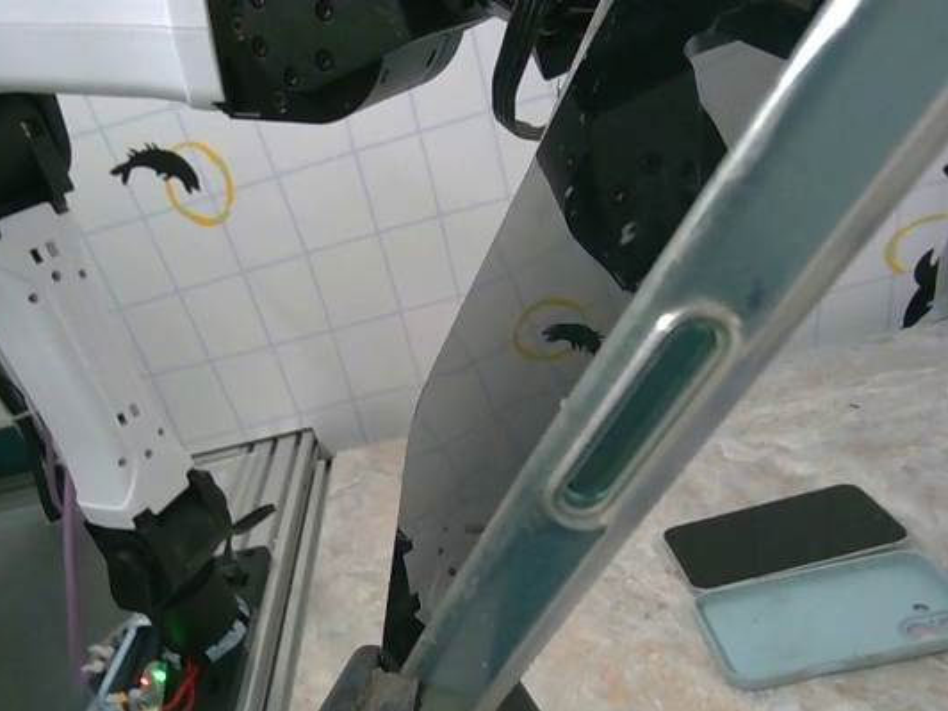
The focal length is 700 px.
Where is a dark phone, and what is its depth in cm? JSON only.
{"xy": [838, 521], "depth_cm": 48.2}
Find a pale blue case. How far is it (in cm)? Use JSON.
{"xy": [884, 606], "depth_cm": 42.1}
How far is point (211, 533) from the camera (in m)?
0.49
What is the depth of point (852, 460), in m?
0.55
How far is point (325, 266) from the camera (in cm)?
72.1
